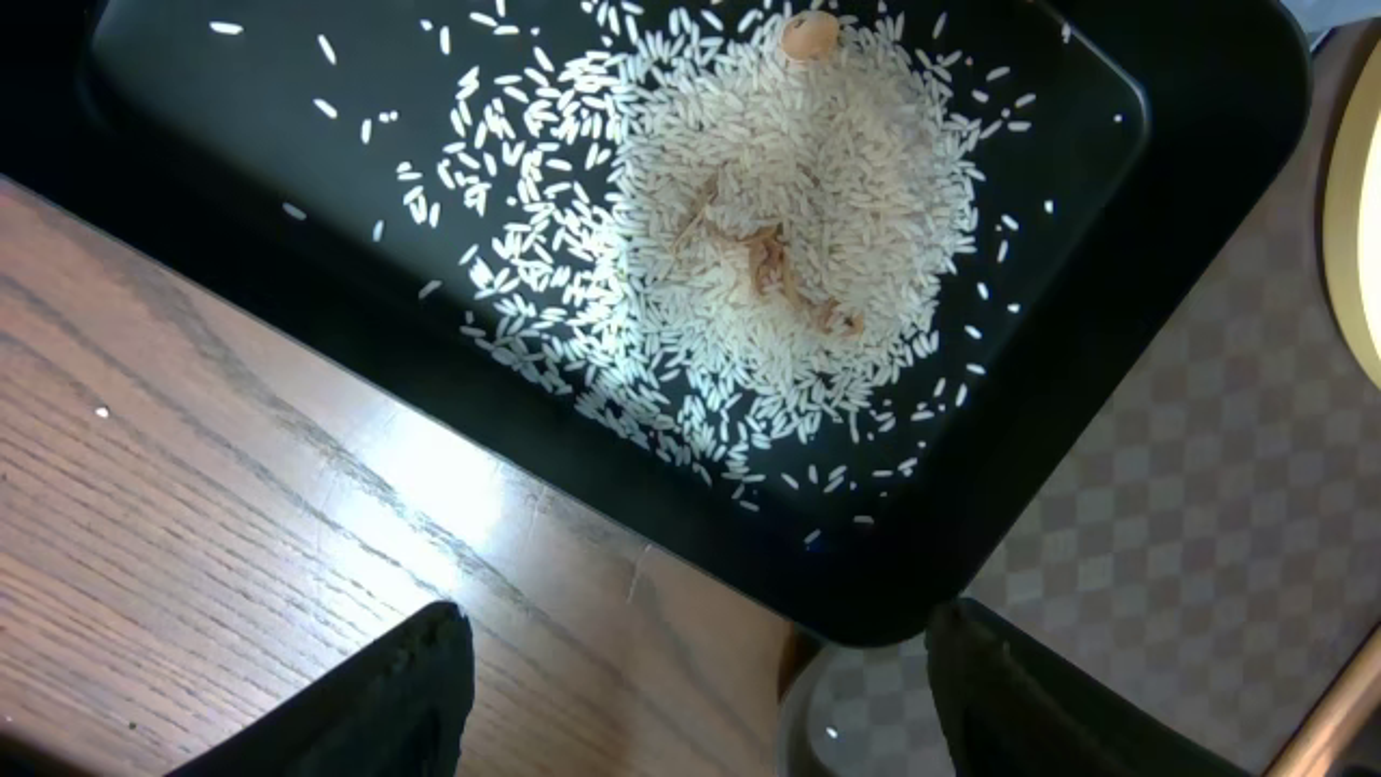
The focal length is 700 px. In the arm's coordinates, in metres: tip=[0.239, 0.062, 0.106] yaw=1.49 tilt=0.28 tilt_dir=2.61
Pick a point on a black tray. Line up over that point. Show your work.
Black tray: pixel (1215, 61)
Going straight down, the gripper lands at: (645, 423)
Gap right in the picture ≈ 0.145 m
Gap up in the picture ≈ 0.099 m
Picture right, in the arm's axes = (cos(yaw), sin(yaw)) = (cos(1.49), sin(1.49)) = (0.081, 0.997)
Picture up, in the arm's axes = (-sin(yaw), cos(yaw)) = (-0.997, 0.081)
Move = gap right * picture right + gap up * picture up = 0.145 * (0.081, 0.997) + 0.099 * (-0.997, 0.081) = (-0.087, 0.153) m
Target = tip + move = (0.239, 0.062) + (-0.087, 0.153) = (0.152, 0.215) m
Length of the move = sqrt((-0.087)^2 + 0.153^2) = 0.176 m
Lined up before the move (within 0.02 m)? 0.176 >= 0.02, so no
